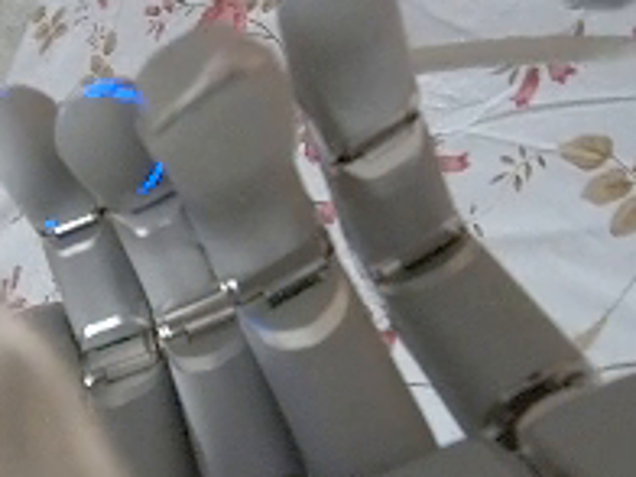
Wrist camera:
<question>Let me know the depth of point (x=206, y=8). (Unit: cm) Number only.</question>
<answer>65.8</answer>
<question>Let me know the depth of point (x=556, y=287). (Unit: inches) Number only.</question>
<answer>17.3</answer>
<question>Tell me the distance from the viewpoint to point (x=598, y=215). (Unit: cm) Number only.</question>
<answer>44.4</answer>
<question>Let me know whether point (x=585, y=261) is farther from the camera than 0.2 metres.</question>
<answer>yes</answer>
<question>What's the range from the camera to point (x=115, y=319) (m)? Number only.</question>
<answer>0.116</answer>
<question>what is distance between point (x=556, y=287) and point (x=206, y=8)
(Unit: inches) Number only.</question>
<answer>15.0</answer>
